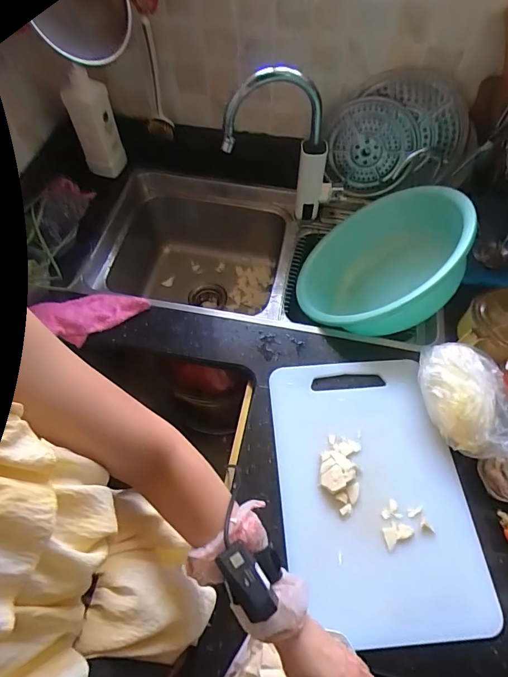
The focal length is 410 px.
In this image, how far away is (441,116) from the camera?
0.858 m

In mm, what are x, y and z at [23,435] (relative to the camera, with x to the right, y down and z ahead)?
(-161, 68, 288)

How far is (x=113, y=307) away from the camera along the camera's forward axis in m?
0.837

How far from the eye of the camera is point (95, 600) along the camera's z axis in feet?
1.296

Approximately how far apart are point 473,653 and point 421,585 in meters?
0.106

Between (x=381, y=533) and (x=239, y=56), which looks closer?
(x=381, y=533)

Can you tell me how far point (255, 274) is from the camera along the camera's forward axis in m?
1.216

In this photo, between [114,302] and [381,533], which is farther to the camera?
[114,302]

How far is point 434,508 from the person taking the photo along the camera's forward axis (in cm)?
64.9

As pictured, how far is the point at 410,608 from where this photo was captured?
1.918ft

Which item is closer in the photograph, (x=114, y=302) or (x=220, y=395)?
(x=114, y=302)

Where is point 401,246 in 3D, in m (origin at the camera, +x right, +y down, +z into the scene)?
(0.339, -0.212, 0.945)

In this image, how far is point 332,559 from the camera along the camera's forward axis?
24.55 inches

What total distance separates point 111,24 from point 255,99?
313 millimetres

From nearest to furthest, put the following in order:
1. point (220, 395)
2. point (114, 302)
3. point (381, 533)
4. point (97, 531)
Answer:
point (97, 531), point (381, 533), point (114, 302), point (220, 395)

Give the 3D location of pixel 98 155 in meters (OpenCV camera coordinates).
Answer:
(-0.385, -0.453, 1.022)

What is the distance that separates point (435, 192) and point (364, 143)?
200 mm

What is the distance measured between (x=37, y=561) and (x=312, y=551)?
465 mm

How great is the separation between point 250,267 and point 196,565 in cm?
91.2

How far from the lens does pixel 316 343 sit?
832 millimetres

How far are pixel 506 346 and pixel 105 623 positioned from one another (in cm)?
74.0

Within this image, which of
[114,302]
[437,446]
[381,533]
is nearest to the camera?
[381,533]

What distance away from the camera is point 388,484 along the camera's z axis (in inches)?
26.43
